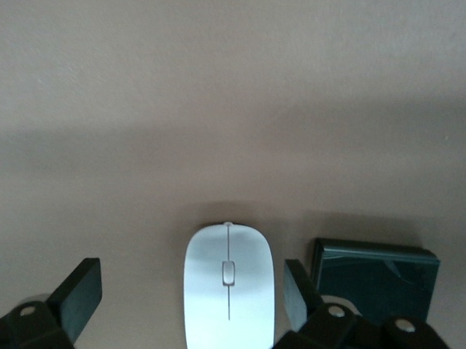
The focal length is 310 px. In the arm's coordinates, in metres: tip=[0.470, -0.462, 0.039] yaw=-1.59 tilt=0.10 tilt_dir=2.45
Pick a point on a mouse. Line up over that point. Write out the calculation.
Mouse: pixel (229, 284)
Going straight down, the gripper lands at: (198, 252)
Offset right in the image: about 0.019 m
Offset up in the image: about -0.019 m
Image right, in the arm's axes = (cos(yaw), sin(yaw)) = (cos(-1.59), sin(-1.59)) = (-0.019, -1.000)
Image up, in the arm's axes = (-sin(yaw), cos(yaw)) = (1.000, -0.019)
Move = offset right * image right + offset up * image up = 0.019 * (-0.019, -1.000) + (-0.019) * (1.000, -0.019) = (-0.019, -0.019) m
Target = tip + move = (0.470, -0.462) + (-0.019, -0.019) = (0.451, -0.481) m
Length of the move = sqrt((-0.019)^2 + (-0.019)^2) = 0.027 m
Already lined up (within 0.02 m)? 0.027 >= 0.02, so no
